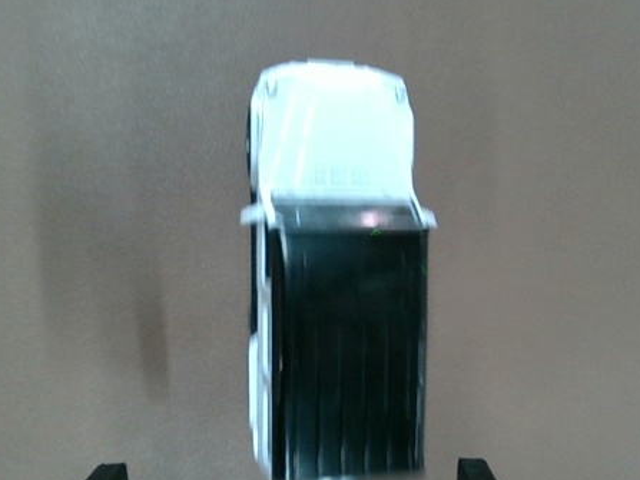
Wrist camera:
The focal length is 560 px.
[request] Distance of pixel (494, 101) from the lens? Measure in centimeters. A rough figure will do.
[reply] 20
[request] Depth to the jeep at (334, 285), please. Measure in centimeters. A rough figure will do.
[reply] 13
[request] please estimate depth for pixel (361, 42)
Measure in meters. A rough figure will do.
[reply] 0.19
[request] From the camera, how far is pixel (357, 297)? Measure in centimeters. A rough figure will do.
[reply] 13
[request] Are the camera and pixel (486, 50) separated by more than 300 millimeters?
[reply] nope
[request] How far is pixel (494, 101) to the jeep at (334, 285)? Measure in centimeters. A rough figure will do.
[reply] 11
